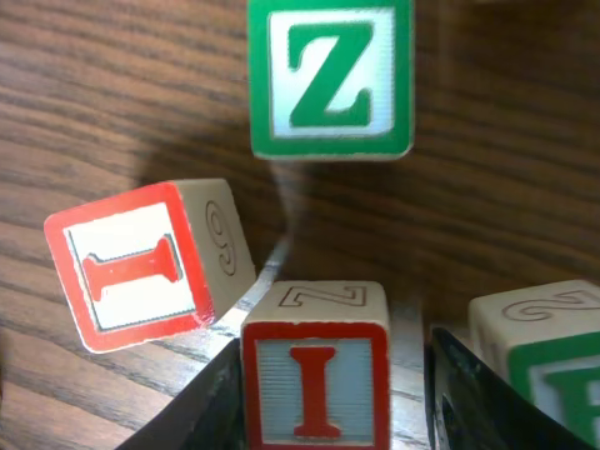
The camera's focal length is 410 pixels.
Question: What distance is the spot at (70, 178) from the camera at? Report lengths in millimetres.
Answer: I'd estimate 117 mm.

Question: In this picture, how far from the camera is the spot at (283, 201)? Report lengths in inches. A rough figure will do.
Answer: Depth: 4 in.

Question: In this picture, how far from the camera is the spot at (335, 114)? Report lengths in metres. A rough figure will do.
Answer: Depth: 0.07 m.

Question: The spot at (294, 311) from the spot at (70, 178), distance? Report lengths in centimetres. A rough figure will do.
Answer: Around 8 cm, point to point.

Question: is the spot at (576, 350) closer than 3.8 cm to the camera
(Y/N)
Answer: N

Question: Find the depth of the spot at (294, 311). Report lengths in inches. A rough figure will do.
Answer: It's about 3 in away.

